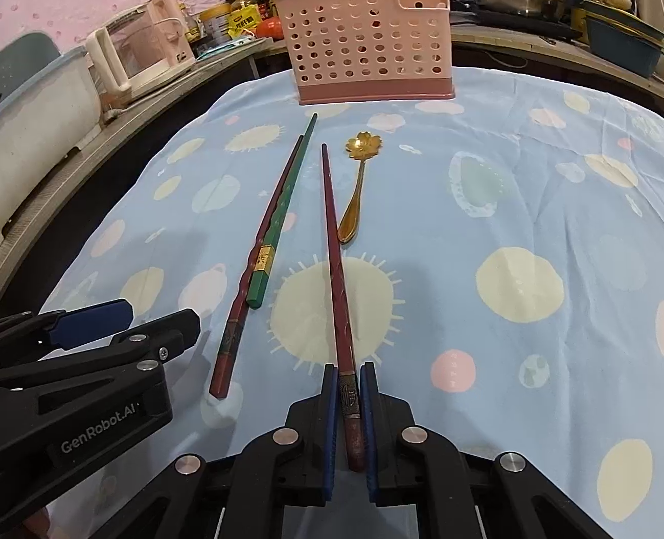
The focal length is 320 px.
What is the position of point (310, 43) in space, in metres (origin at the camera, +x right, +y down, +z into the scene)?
(-0.028, -0.257, 0.292)

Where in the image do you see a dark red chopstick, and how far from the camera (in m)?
(333, 240), 0.177 m

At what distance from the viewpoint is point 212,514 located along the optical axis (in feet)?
0.176

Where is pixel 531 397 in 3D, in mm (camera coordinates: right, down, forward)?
(79, 49, 100)

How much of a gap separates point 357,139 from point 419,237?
4.46 inches

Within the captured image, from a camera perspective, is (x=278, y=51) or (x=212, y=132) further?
(x=278, y=51)

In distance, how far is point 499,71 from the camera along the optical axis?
1.013 ft

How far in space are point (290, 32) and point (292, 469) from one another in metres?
0.389

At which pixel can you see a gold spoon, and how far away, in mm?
(356, 191), 205 mm

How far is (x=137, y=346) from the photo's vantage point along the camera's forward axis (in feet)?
0.305

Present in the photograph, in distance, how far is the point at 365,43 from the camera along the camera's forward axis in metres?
0.270

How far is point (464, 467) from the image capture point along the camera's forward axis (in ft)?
0.185

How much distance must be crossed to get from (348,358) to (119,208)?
32.1 centimetres

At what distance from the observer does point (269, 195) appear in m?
0.227

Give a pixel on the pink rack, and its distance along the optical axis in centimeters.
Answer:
[366, 41], 26.8 centimeters

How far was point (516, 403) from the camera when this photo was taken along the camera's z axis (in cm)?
10.0

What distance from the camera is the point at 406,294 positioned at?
14.6 cm

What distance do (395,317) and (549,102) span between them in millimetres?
314

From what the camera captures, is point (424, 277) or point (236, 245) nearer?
point (424, 277)

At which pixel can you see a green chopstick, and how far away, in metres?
[279,213], 0.203 metres

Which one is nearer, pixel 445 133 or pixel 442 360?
pixel 442 360
